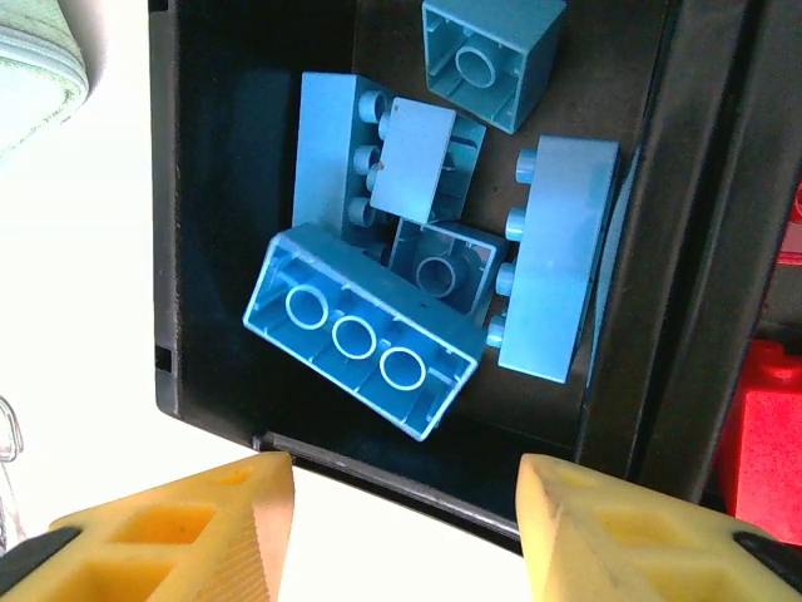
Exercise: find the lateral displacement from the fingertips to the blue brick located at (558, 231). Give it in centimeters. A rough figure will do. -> Right by 4 centimeters.
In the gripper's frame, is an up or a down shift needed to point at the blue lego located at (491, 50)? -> Up.
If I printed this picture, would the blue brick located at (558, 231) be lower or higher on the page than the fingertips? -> Higher.
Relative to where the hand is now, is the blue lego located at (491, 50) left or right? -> Right.
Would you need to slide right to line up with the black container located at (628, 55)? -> Yes.
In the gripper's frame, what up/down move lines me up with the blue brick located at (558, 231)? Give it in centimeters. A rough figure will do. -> Up by 3 centimeters.
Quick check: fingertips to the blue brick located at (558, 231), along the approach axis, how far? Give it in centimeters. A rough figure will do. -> 5 centimeters.
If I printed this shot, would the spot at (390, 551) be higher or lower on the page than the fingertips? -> Lower.
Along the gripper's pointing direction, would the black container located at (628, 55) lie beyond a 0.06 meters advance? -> Yes.
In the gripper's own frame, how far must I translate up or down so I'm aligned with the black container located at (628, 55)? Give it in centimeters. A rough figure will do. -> Up by 7 centimeters.
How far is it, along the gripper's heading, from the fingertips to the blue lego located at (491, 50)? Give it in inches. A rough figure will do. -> 3 inches.
